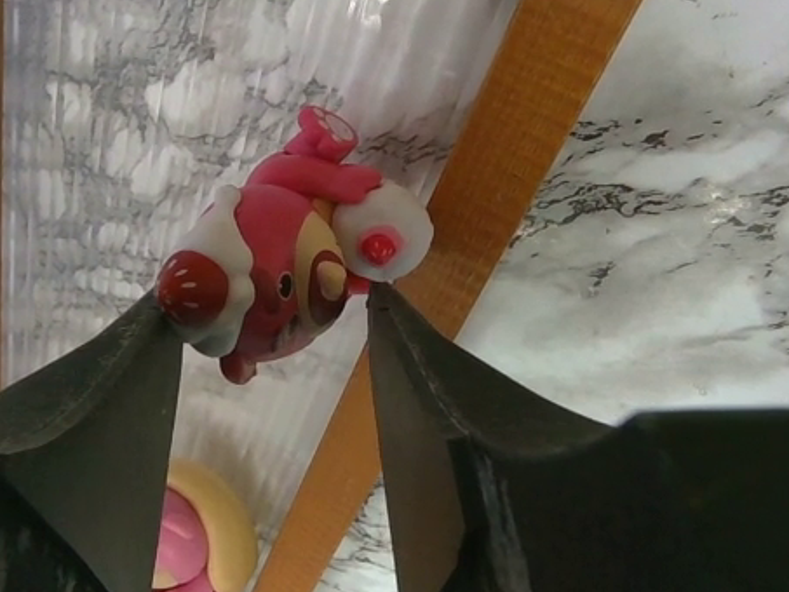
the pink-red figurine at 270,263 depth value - 13 centimeters
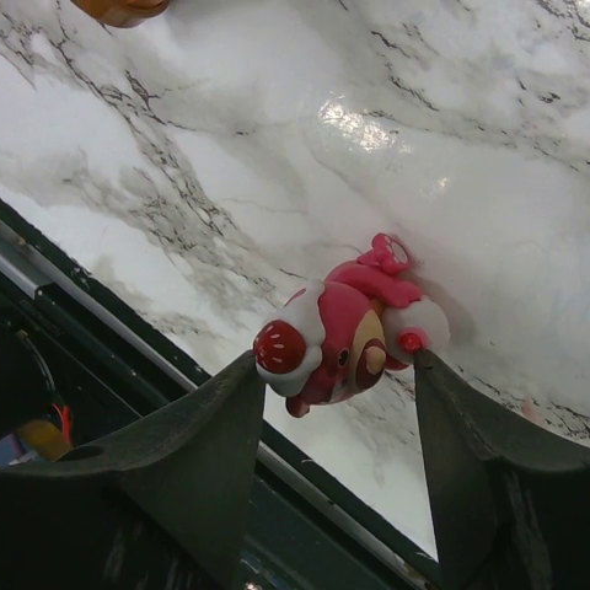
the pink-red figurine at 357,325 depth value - 13 centimeters
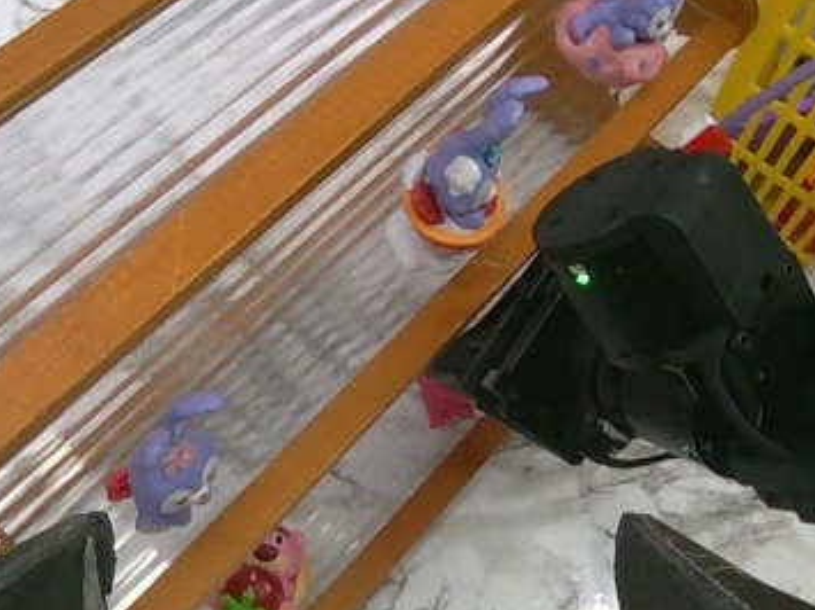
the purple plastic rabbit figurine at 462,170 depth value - 37 centimeters
